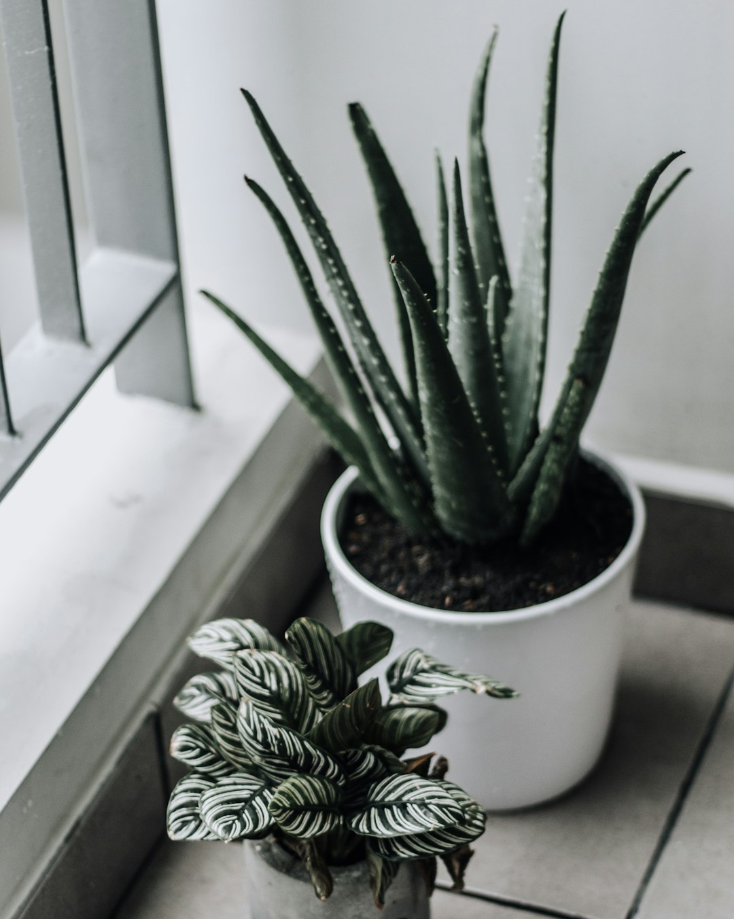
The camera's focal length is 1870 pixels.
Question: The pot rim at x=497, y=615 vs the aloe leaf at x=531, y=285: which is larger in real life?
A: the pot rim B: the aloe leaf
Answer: B

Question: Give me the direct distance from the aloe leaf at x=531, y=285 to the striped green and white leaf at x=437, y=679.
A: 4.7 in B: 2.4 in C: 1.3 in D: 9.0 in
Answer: D

